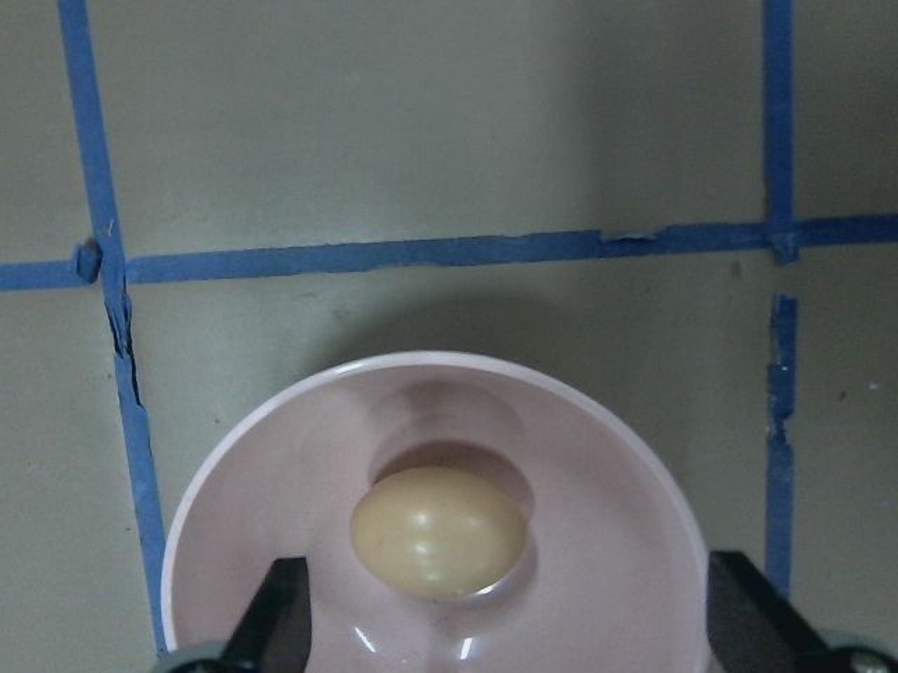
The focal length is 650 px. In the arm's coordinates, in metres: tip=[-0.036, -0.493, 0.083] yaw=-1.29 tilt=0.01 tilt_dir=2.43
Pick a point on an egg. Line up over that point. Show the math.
Egg: pixel (437, 533)
Going straight down, the gripper lands at: (493, 499)
Offset right in the image ~ -0.018 m
Offset up in the image ~ -0.008 m
Image right, in the arm's axes = (cos(yaw), sin(yaw)) = (cos(-1.29), sin(-1.29)) = (0.277, -0.961)
Image up, in the arm's axes = (-sin(yaw), cos(yaw)) = (0.961, 0.277)
Move = offset right * image right + offset up * image up = -0.018 * (0.277, -0.961) + (-0.008) * (0.961, 0.277) = (-0.013, 0.015) m
Goal = tip + move = (-0.036, -0.493) + (-0.013, 0.015) = (-0.049, -0.478) m
Length of the move = sqrt((-0.013)**2 + 0.015**2) = 0.01985 m
Lined up before the move (within 0.02 m)? 0.01985 < 0.02, so yes
